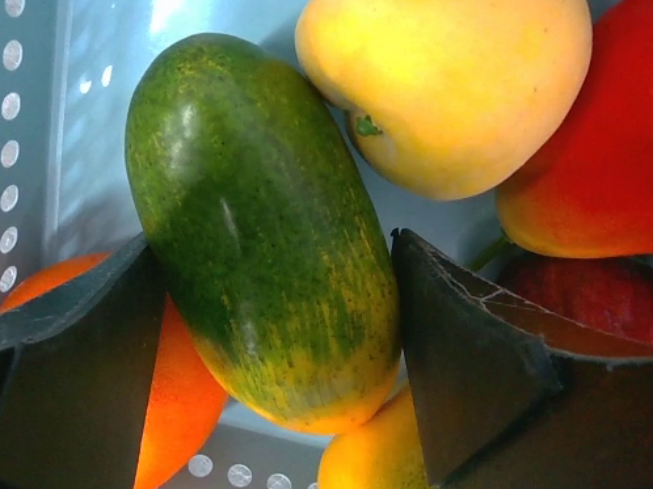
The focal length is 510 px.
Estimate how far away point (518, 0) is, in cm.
9.9
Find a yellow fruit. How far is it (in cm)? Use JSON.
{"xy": [446, 32], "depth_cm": 9.9}
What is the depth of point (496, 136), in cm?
10.5
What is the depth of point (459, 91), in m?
0.10
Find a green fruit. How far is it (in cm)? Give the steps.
Pixel: (262, 227)
Edges: (185, 38), (344, 431)
Span in the image = √((344 - 185)² + (431 - 38)²) = 424 px
Actual span ≈ 9.5 cm
Depth = focal length · actual span / span in the image = 510 · 9.5 / 424 = 11.4 cm
